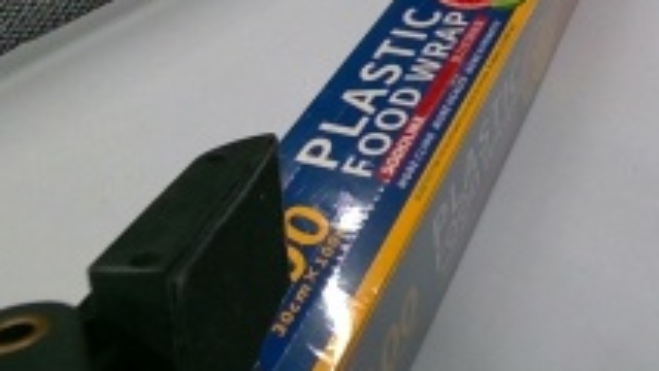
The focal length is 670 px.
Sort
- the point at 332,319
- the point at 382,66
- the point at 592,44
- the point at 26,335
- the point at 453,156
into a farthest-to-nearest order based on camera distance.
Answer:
the point at 592,44
the point at 382,66
the point at 453,156
the point at 332,319
the point at 26,335

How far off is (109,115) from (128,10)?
3.20 inches

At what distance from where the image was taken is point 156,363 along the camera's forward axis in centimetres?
7.3

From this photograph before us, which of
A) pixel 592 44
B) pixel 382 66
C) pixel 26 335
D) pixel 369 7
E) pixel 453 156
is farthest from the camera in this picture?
pixel 369 7

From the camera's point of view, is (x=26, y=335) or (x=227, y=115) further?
(x=227, y=115)

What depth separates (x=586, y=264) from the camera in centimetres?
22.9

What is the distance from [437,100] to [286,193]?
0.056m

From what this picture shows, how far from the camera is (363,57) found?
0.232m

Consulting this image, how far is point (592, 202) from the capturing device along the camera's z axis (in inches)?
9.64

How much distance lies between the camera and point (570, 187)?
0.252 meters

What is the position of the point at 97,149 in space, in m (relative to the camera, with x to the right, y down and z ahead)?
(-0.094, -0.016, 0.300)

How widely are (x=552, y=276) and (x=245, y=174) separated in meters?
0.167

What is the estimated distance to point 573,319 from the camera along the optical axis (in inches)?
8.51

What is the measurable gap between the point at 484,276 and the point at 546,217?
35 mm

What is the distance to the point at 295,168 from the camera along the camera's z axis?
201mm

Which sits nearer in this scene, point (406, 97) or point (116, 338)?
point (116, 338)

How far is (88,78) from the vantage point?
334 millimetres

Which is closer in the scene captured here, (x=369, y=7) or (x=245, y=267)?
(x=245, y=267)

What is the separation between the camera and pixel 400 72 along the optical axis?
0.222m

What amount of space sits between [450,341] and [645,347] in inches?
2.46

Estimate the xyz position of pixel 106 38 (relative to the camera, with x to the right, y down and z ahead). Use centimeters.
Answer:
(-10.9, -7.4, 35.3)

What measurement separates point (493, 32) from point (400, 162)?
69 mm

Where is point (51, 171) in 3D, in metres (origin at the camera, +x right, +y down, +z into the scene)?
(-0.110, -0.007, 0.296)
